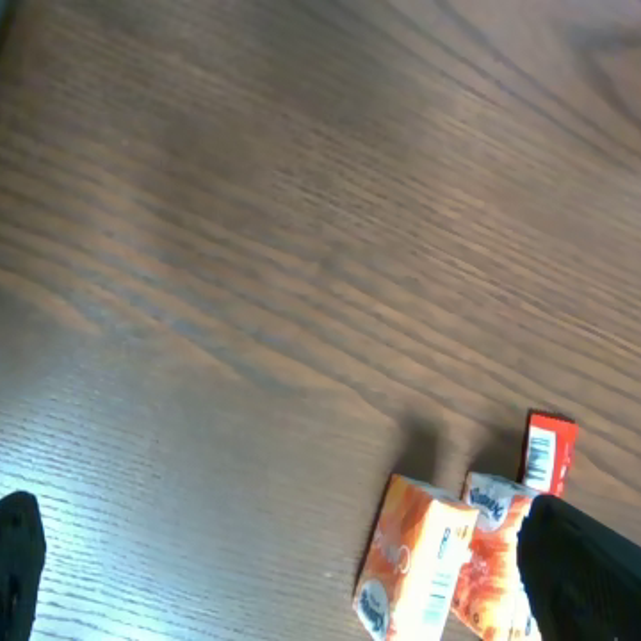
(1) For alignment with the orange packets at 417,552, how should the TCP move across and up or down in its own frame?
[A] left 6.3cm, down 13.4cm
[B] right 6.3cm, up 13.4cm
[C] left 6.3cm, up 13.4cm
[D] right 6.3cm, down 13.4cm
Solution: D
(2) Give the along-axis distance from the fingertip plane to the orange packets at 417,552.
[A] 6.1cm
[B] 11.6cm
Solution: B
